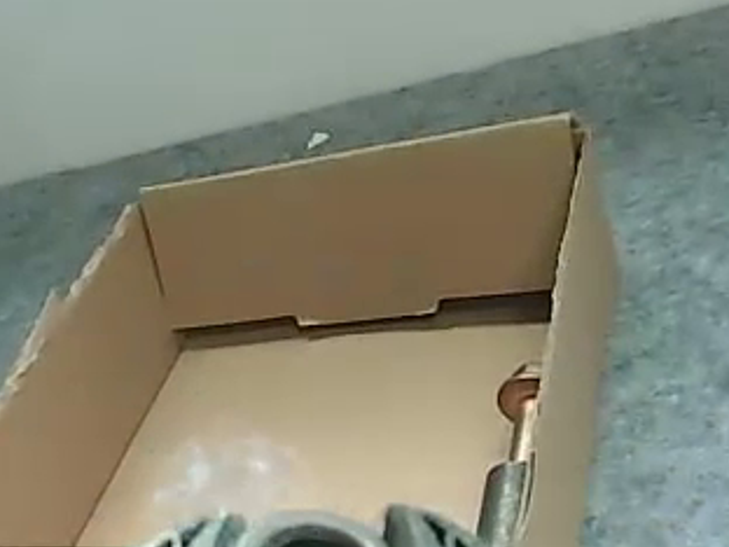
Q1. I want to know how far the box near column 370, row 230 is from the camera. Reply in plain English.
A1. I'd estimate 12.8 inches.

Q2. closest to cam between the spot at column 220, row 68 and the spot at column 618, row 61? Reply in plain English.
A2. The spot at column 618, row 61, I think.

Q3. Which of these is closer to the viewer: the spot at column 148, row 5 or the spot at column 398, row 499? Reply in plain English.
A3. The spot at column 398, row 499 is closest.

Q4. The spot at column 564, row 489 or the spot at column 431, row 531: which one is farther away from the camera? Reply in plain English.
A4. It's the spot at column 564, row 489.

Q5. Roughly how far is the spot at column 431, row 531 from the box near column 370, row 230 in the actual scene? Reply in plain English.
A5. I'd say 8.3 inches.

Q6. Work out how far the spot at column 519, row 104 is from the camera's viewpoint. Reply in plain English.
A6. Around 16.6 inches.

Q7. How far do you reckon the spot at column 398, row 499 is from the spot at column 148, row 5? Reply in plain English.
A7. Around 11.2 inches, point to point.

